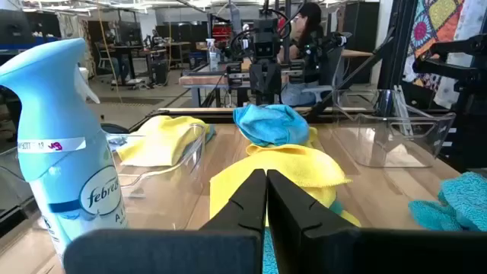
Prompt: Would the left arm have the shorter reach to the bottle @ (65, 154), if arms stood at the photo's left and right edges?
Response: Yes

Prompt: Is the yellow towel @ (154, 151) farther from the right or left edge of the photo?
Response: Right

